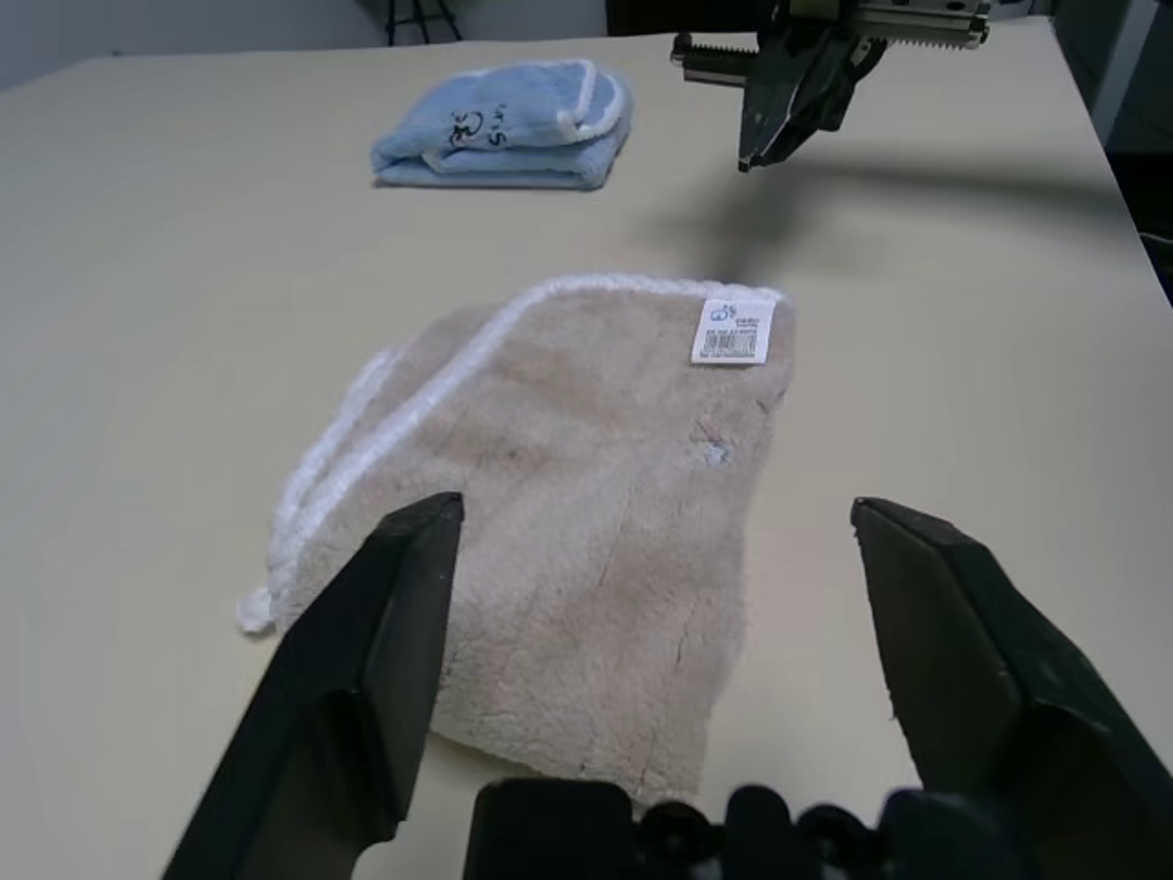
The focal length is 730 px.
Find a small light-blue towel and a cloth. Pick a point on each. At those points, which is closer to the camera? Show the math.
Small light-blue towel: pixel (536, 123), depth ≈ 44.6 cm
Cloth: pixel (605, 457), depth ≈ 23.6 cm
Compare the depths: 23.6 < 44.6
Closer: cloth
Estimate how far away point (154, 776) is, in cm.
21.1
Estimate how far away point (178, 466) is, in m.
0.314
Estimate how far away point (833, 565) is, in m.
0.239
